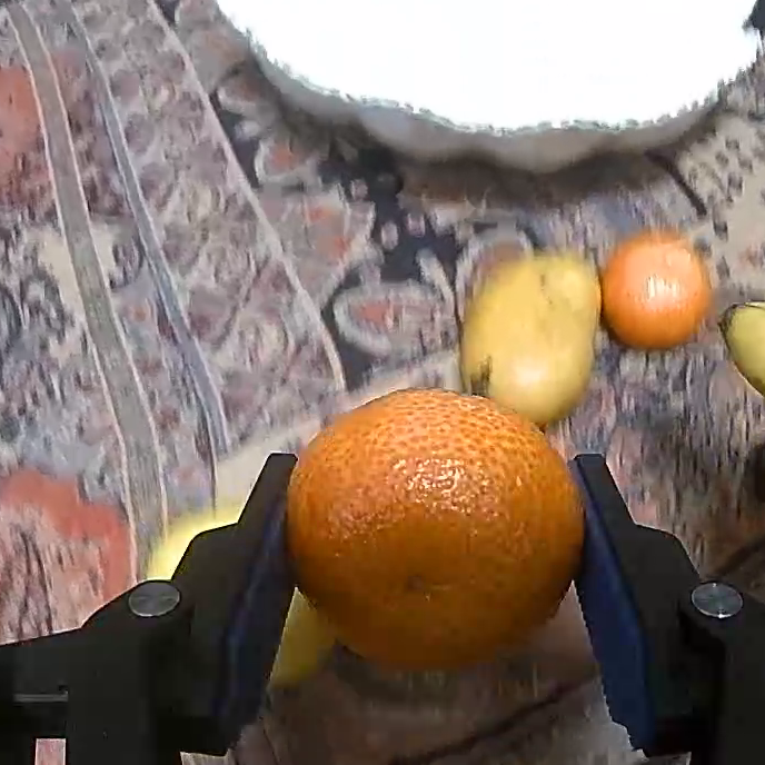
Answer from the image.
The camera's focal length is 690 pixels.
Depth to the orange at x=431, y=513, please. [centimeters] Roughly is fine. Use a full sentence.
The distance between the lens and the orange at x=431, y=513 is 9cm.
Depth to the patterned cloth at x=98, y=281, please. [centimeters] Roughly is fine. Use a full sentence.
The distance between the lens and the patterned cloth at x=98, y=281 is 27cm.
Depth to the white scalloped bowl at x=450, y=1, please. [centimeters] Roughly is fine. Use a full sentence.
The distance between the lens and the white scalloped bowl at x=450, y=1 is 38cm.
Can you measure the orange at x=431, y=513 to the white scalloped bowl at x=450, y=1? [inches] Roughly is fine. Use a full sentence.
Going straight from the orange at x=431, y=513 to the white scalloped bowl at x=450, y=1 covers 14in.
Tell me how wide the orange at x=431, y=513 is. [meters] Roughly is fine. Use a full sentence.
In reality, the orange at x=431, y=513 is 0.04m wide.
